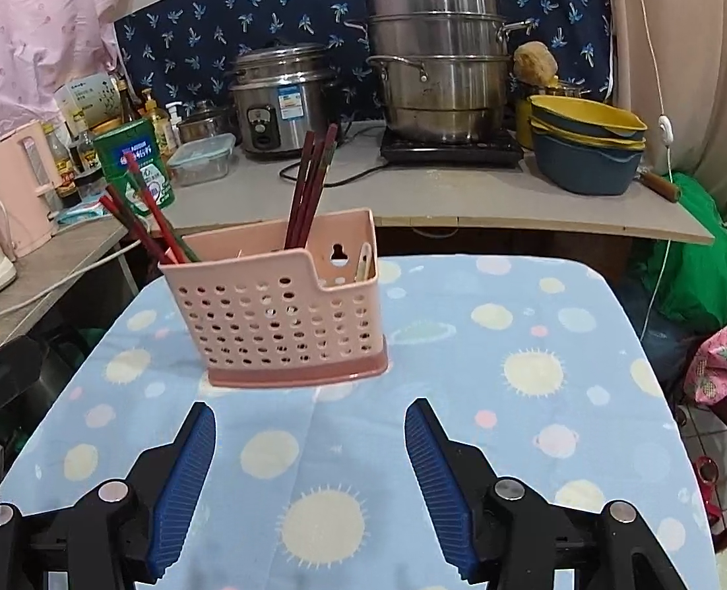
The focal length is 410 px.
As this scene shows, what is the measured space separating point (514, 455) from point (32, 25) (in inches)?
52.31

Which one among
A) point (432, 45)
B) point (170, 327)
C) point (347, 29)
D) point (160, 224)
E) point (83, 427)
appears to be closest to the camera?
point (160, 224)

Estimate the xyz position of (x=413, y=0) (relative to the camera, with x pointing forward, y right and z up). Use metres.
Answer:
(0.588, 0.107, 0.522)

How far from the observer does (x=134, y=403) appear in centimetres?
38.0

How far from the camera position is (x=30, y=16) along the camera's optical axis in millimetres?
602

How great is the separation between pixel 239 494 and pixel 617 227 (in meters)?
0.63

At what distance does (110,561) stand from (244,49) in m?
1.24

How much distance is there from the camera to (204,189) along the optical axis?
0.79 meters

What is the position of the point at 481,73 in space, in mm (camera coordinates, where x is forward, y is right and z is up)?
(658, 231, 408)

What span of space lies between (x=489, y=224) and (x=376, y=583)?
50.2 cm

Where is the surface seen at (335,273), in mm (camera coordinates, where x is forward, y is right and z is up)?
(391, -27, 21)

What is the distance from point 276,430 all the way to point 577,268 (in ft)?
1.45

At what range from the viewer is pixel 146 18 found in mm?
911

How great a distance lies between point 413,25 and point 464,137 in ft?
0.78

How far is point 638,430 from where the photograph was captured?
0.29 meters

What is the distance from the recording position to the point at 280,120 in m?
0.82

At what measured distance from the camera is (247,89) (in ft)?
2.60

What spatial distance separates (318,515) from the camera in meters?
0.28

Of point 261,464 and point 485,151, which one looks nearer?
point 261,464

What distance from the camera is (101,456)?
1.053 ft

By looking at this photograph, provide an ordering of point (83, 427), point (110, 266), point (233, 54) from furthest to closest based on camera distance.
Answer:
point (233, 54) → point (110, 266) → point (83, 427)

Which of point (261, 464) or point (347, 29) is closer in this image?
point (261, 464)

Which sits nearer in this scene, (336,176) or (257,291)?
(257,291)
